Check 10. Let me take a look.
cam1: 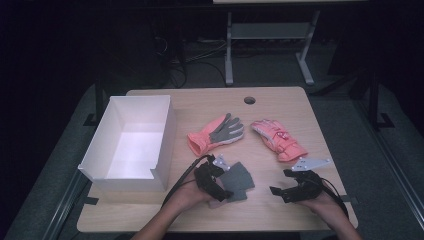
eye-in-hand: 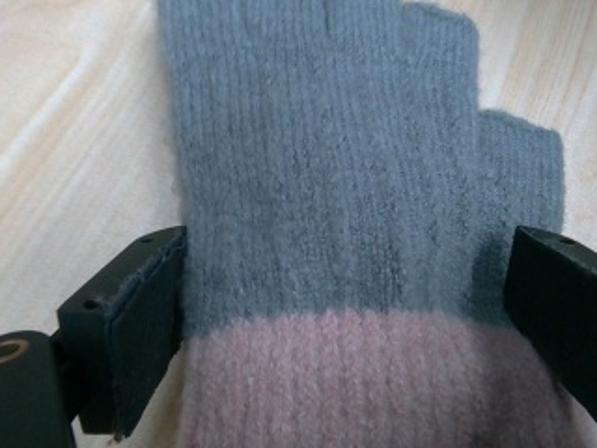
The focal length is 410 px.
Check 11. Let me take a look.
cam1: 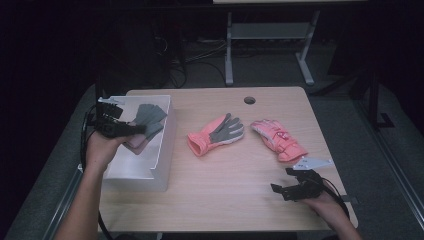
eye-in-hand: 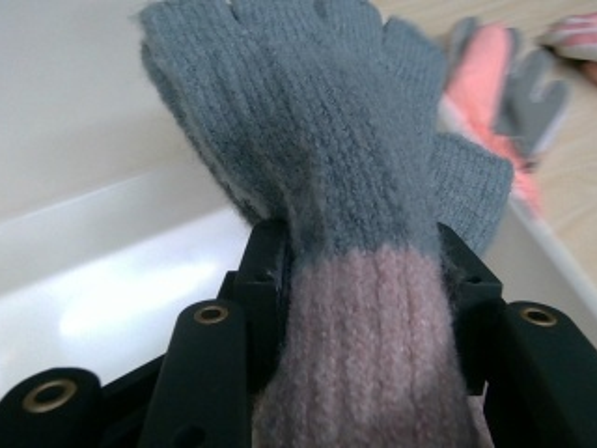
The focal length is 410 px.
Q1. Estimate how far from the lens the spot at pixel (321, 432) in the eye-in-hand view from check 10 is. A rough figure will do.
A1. 8 centimeters.

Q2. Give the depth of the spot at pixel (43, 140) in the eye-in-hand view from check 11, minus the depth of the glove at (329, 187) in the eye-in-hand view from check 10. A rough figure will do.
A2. 13 centimeters.

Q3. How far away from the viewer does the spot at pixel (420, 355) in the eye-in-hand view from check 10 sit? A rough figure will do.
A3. 8 centimeters.

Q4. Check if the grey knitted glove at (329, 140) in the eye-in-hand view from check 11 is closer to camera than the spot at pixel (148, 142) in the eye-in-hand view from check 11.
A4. Yes.

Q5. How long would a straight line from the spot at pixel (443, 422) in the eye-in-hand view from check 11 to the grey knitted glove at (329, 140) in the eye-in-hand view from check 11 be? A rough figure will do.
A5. 5 centimeters.

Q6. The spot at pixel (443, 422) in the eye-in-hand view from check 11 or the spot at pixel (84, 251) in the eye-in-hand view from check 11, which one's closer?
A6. The spot at pixel (443, 422) in the eye-in-hand view from check 11.

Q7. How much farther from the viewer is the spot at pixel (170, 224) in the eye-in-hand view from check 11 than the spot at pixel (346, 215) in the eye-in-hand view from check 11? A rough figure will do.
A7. 19 centimeters.

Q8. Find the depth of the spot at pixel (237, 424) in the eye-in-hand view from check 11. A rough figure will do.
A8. 5 centimeters.

